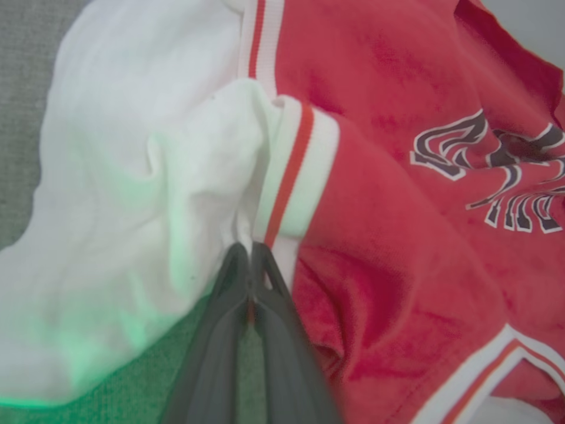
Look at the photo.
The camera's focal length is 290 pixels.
Question: Which one's further back, the spot at (212, 351) or the spot at (238, 267)? Reply in plain English.
Answer: The spot at (238, 267).

Question: For this image, determine the depth of the spot at (10, 52). Reply in plain English.
Answer: About 7.6cm.

Question: From where this photo was taken, how far away is the spot at (285, 329)? Reply in plain English.
Answer: Roughly 6.9cm from the viewpoint.

Question: What's the camera depth reading for the spot at (271, 294)? Reply in plain English.
Answer: 7.8cm from the camera.

Question: How much distance separates the camera from the spot at (25, 58)? Reply in plain English.
Answer: About 7.7cm from the camera.

Question: quick q: the spot at (6, 17) under 5.6cm from the cam? Write 1 for yes and 0 for no.
Answer: 0

Question: Estimate the true distance between the spot at (212, 351) and the spot at (6, 17). Reply in plain English.
Answer: Roughly 12.0cm.

